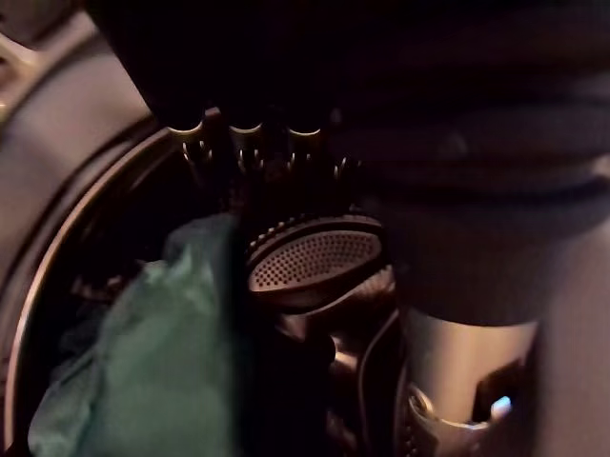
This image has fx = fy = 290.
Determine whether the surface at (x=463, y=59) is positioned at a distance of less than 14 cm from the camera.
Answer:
Yes.
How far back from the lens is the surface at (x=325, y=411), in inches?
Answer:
The surface at (x=325, y=411) sits about 4.1 in away.
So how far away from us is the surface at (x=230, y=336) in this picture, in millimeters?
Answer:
The depth is 104 mm.
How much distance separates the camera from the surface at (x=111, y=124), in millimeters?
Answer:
The depth is 119 mm.
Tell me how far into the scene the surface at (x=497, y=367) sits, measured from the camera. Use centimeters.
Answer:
It's about 6.4 cm away.
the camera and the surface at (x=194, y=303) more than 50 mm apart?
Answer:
Yes.
